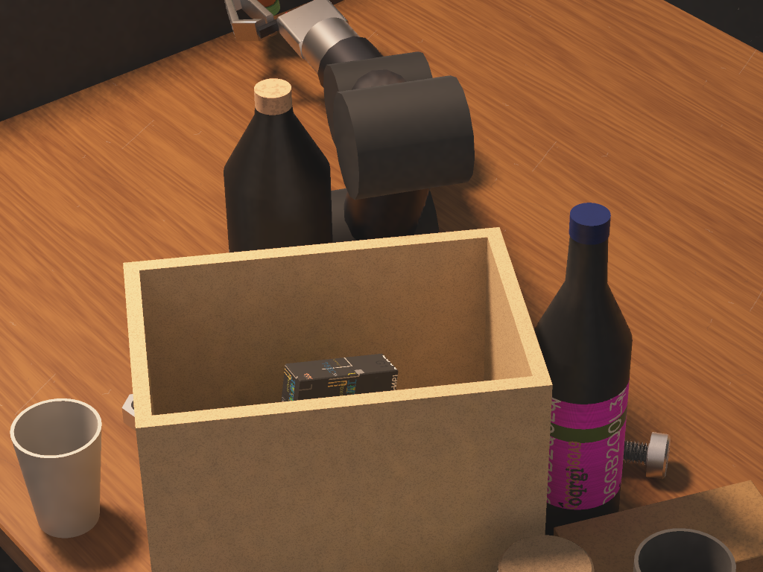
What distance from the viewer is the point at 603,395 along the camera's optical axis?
5.080ft

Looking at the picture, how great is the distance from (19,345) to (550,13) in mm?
804

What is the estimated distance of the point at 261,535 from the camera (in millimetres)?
1506

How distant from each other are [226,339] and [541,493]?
0.953 ft

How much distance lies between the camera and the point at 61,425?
1655 millimetres

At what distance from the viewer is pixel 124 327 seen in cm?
187.8

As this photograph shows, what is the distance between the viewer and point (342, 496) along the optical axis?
1.495m

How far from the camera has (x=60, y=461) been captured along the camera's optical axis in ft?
5.221

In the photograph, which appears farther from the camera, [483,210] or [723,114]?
[723,114]

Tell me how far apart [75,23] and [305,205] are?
0.627 meters

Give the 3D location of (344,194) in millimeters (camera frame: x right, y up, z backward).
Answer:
(-32, 80, -1781)

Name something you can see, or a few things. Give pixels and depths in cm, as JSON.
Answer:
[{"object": "bottle", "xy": [586, 377], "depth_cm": 153.4}]

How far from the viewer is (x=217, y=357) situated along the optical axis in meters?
1.640

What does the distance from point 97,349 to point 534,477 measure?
51.2cm

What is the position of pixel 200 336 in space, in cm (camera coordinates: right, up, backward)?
(-14.6, -4.0, -162.5)

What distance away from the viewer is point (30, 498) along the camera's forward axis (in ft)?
5.391

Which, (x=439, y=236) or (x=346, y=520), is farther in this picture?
(x=439, y=236)

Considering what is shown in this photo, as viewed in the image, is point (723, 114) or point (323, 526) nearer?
point (323, 526)
